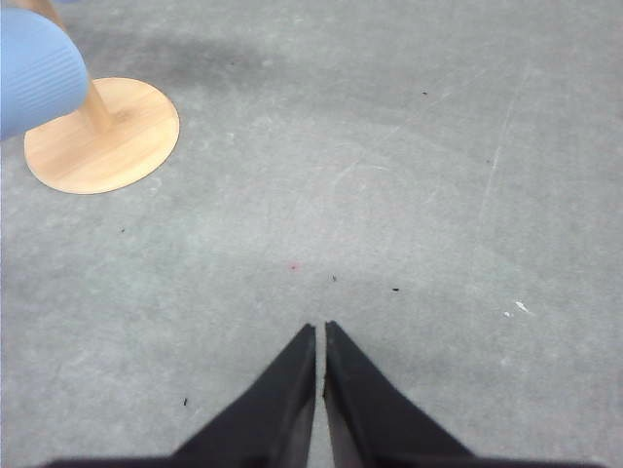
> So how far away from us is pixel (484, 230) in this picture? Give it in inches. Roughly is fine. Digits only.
16
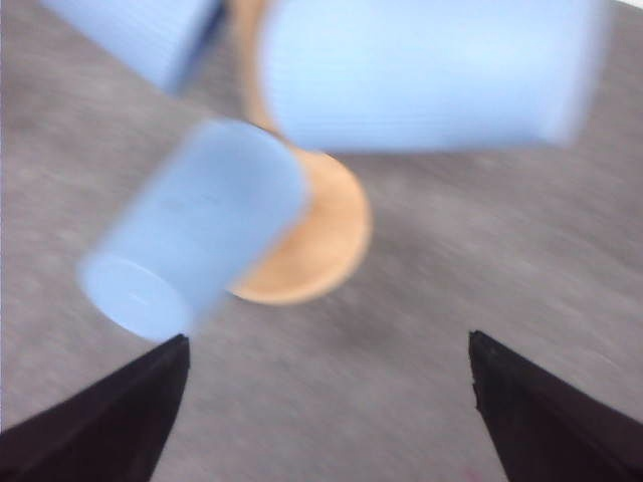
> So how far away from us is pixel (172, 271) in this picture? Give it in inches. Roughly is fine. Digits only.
7
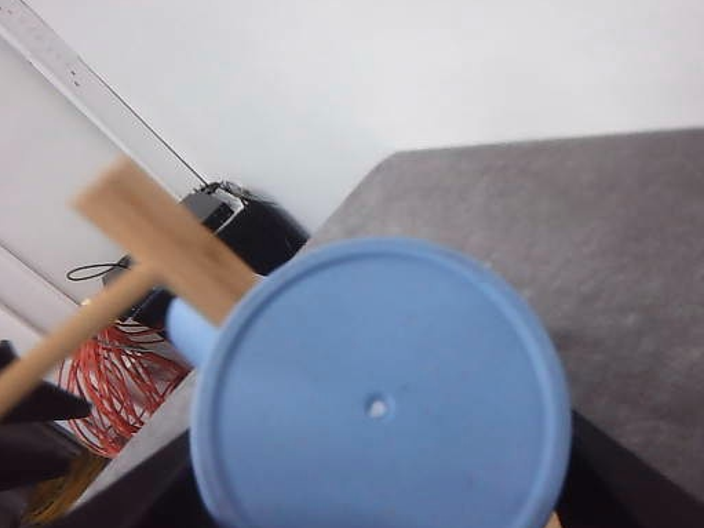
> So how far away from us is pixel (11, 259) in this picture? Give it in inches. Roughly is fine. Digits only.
86
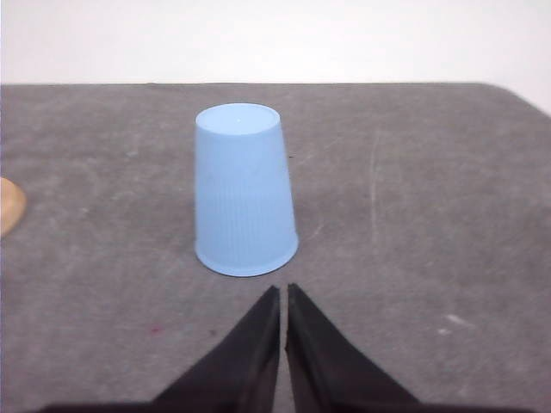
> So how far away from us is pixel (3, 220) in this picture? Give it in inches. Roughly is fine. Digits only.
13
